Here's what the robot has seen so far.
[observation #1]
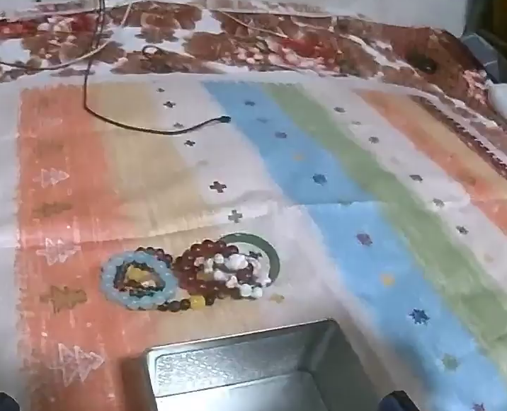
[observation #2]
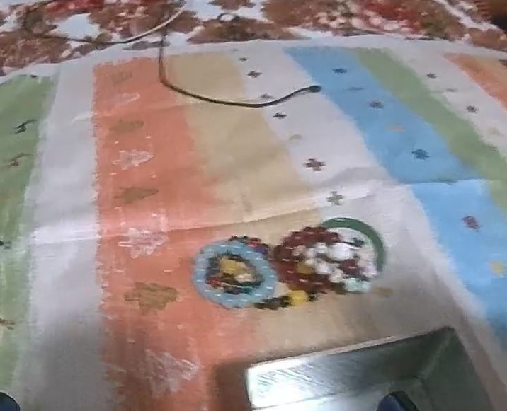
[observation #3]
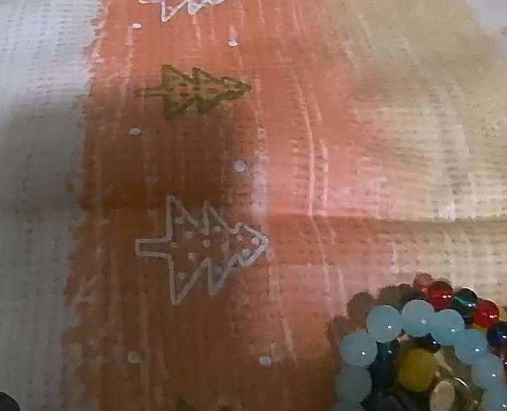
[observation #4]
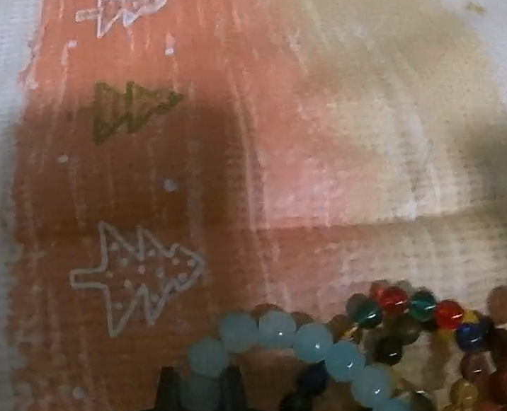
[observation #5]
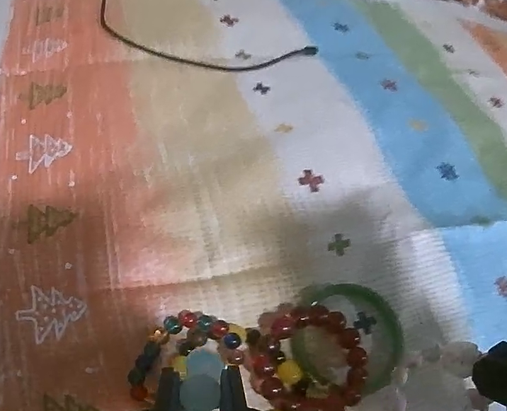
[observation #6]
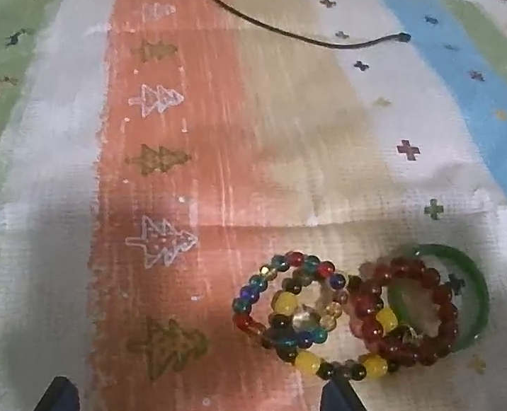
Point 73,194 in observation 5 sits 11.0 in from the camera.
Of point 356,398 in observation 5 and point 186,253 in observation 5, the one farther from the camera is point 186,253 in observation 5.
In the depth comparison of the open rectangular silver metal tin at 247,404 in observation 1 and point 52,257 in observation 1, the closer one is the open rectangular silver metal tin at 247,404 in observation 1.
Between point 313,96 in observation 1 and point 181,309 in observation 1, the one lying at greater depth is point 313,96 in observation 1.
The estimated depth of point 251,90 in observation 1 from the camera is 31.1 in.
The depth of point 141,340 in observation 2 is 11.7 in.
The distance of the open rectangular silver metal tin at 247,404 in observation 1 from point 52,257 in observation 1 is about 8.9 in.
